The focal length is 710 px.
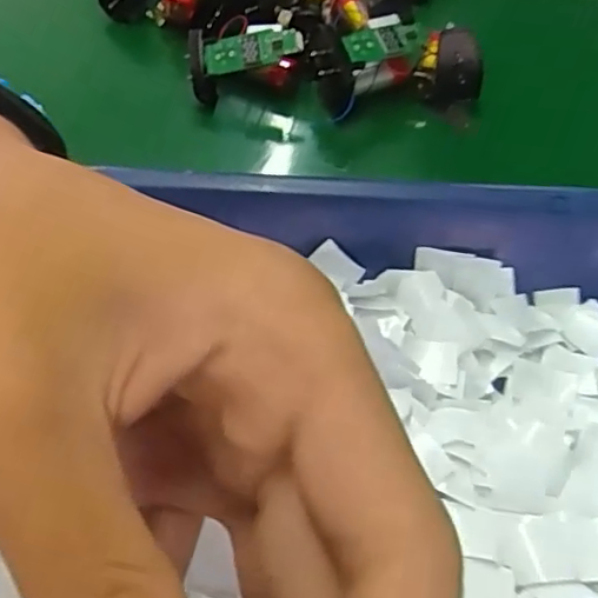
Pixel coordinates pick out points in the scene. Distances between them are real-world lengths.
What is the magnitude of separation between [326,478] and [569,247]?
0.177m

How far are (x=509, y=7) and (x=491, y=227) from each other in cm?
19.5

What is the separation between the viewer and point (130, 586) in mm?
99

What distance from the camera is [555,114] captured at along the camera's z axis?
0.466 meters

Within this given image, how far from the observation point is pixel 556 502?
8.20 inches

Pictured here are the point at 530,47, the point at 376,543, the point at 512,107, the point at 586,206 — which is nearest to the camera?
the point at 376,543

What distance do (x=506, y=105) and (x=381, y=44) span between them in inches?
7.87

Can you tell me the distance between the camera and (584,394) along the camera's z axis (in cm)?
23.7

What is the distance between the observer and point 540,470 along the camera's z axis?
0.211 metres

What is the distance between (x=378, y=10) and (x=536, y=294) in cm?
14.3

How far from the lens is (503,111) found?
47.3cm

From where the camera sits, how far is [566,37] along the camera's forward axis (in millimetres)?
400

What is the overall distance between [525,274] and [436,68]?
108 mm

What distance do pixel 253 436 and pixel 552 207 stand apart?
0.570 ft

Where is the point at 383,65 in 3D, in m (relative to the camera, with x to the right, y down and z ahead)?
(0.038, -0.105, 0.309)

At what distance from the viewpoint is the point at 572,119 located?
0.466 meters

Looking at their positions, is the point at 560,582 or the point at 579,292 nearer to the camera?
the point at 560,582

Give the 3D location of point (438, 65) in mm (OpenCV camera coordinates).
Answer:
(62, -104, 307)

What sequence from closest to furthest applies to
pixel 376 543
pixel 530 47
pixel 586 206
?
pixel 376 543 → pixel 586 206 → pixel 530 47

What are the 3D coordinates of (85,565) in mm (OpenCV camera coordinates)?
(-29, 36, 99)

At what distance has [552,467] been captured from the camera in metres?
0.211

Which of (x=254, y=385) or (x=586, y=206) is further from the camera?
(x=586, y=206)
